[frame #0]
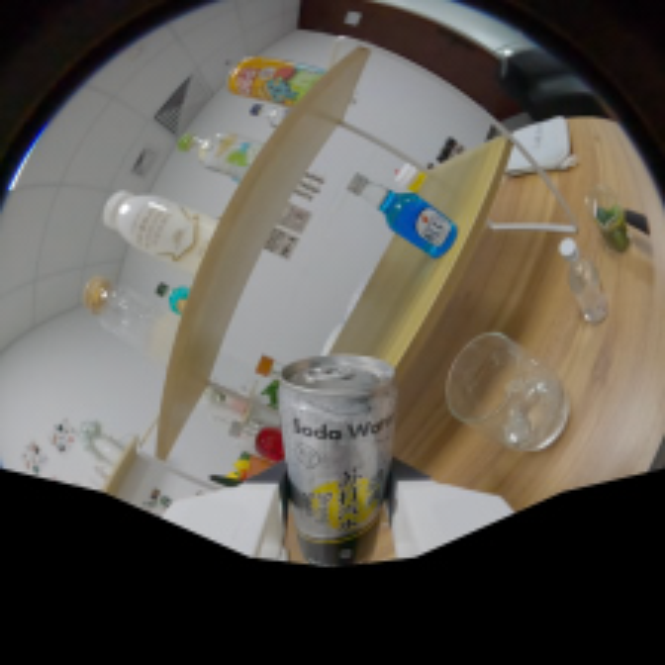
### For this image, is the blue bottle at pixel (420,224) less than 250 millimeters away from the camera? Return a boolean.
True

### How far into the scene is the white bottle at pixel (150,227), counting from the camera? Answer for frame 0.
159 millimeters.

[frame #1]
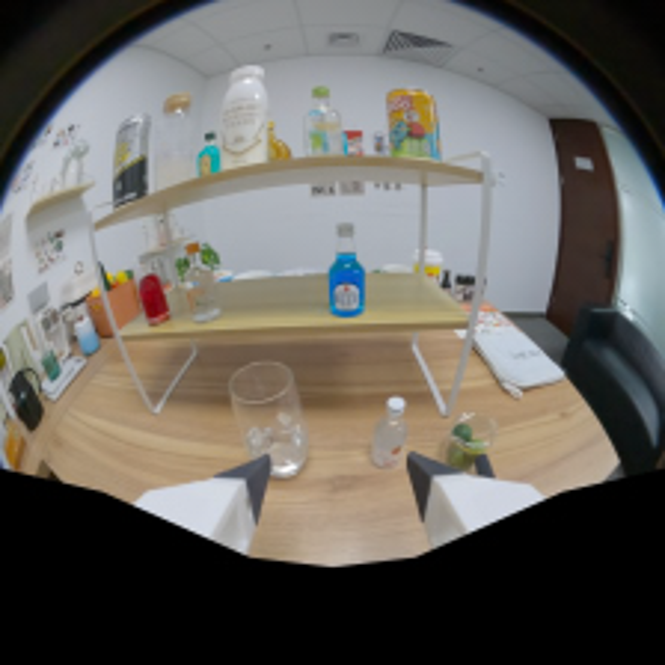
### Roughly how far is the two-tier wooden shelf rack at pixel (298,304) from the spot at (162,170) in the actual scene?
246 millimeters.

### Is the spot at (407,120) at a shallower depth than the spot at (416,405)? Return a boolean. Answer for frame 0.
False

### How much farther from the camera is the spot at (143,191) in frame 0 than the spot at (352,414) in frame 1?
1112 millimeters.

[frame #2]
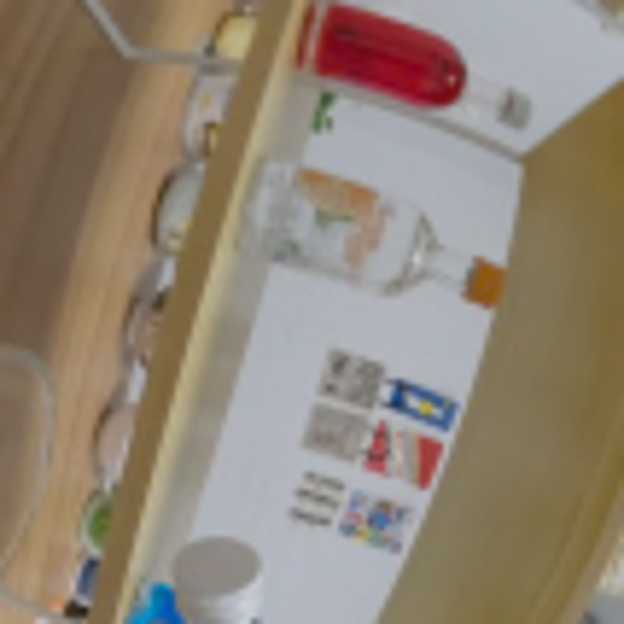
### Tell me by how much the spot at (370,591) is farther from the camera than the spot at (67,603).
1364 millimeters.

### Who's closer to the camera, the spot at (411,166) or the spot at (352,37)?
The spot at (352,37).

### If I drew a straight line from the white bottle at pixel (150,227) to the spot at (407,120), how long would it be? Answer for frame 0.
2420 millimeters.

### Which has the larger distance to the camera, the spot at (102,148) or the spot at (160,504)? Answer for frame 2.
The spot at (102,148).

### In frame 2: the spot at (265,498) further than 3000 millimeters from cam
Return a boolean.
False

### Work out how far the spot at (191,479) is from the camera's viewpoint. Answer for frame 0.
218 millimeters.

